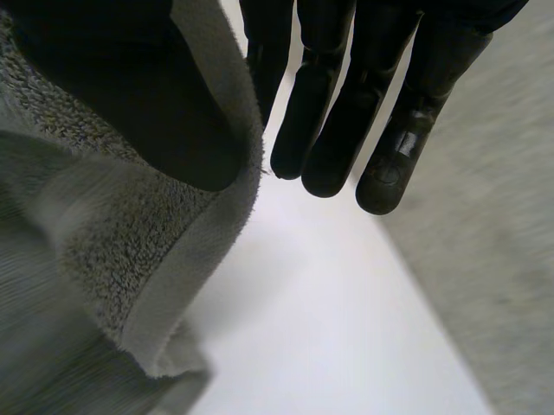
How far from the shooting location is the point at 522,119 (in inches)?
19.23

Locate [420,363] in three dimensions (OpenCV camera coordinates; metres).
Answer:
(0.212, 0.231, 0.491)

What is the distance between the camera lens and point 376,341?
464 millimetres

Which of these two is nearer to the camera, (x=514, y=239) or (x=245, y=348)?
(x=245, y=348)

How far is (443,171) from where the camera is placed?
0.556m

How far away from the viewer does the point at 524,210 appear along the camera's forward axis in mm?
496

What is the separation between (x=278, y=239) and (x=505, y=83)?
0.406 metres

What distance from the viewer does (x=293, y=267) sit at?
17.40 inches

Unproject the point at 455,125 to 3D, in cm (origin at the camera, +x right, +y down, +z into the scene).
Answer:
(28.9, -12.6, 54.0)

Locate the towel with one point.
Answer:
(105,260)

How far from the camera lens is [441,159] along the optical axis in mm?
557

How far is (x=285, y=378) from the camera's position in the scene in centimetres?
36.0

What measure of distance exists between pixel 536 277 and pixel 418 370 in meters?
0.222

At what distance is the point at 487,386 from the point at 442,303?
0.143 m

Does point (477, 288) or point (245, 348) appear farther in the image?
point (477, 288)

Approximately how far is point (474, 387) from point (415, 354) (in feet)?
0.488

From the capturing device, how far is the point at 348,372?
0.411 meters
